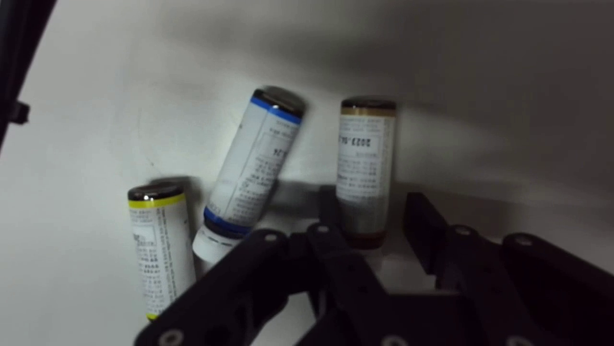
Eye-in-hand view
Nearer to camera: the surface at [253, 331], or the surface at [541, 196]?
Answer: the surface at [253, 331]
Which object lies further away from the lens, the surface at [245, 303] or the surface at [273, 111]?
Answer: the surface at [273, 111]
Could you figure out which of the surface at [6, 199] and the brown-striped bottle at [366, 161] is farther away?
Answer: the surface at [6, 199]
